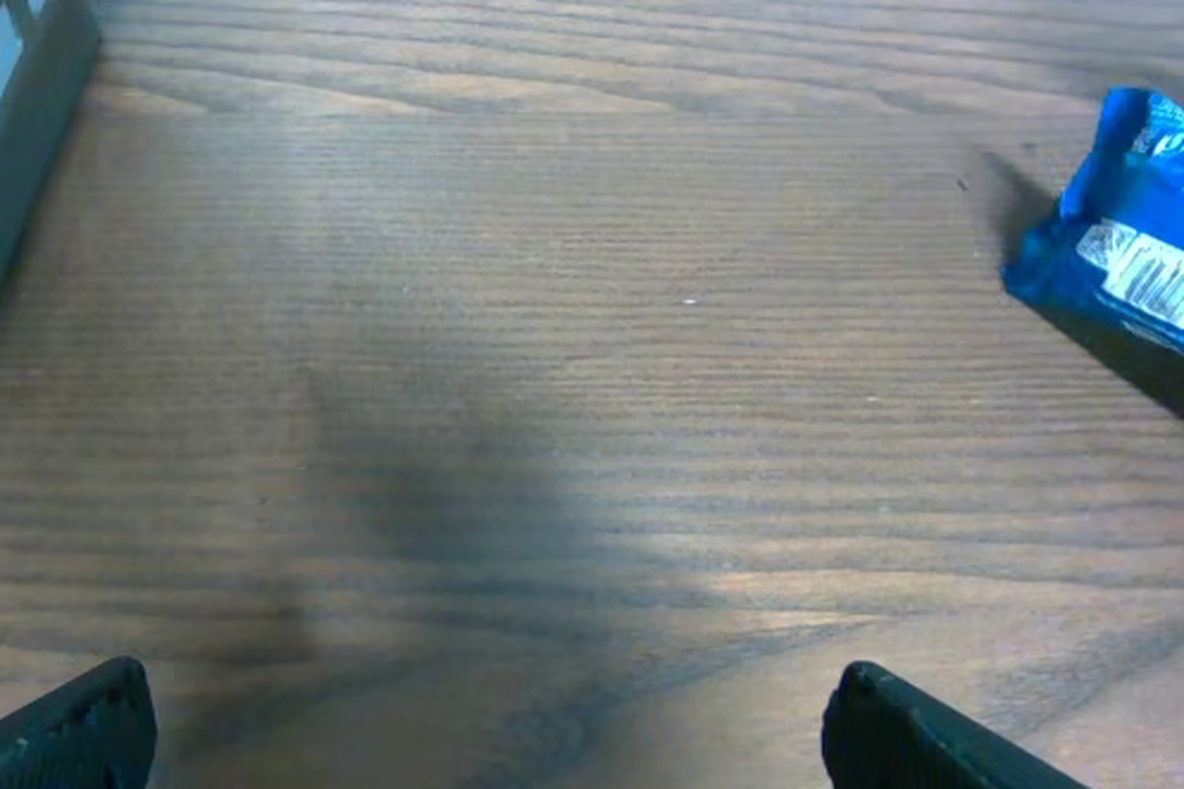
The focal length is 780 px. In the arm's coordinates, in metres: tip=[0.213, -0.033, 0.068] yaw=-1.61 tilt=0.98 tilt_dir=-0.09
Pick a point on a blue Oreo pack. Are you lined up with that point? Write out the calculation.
Blue Oreo pack: at (1132, 253)
Spot straight below the gripper: (448, 774)
Gap right in the picture ≈ 0.192 m
Gap up in the picture ≈ 0.137 m
Picture right, in the arm's axes = (cos(yaw), sin(yaw)) = (cos(-1.61), sin(-1.61)) = (-0.039, -0.999)
Picture up, in the arm's axes = (-sin(yaw), cos(yaw)) = (0.999, -0.039)
Move = gap right × picture right + gap up × picture up = 0.192 × (-0.039, -0.999) + 0.137 × (0.999, -0.039) = (0.129, -0.197) m
New position = tip + move = (0.213, -0.033) + (0.129, -0.197) = (0.342, -0.230) m
Distance to move = √(0.129² + (-0.197)²) = 0.235 m
Lined up (within 0.02 m)? 0.235 ≥ 0.02, so no
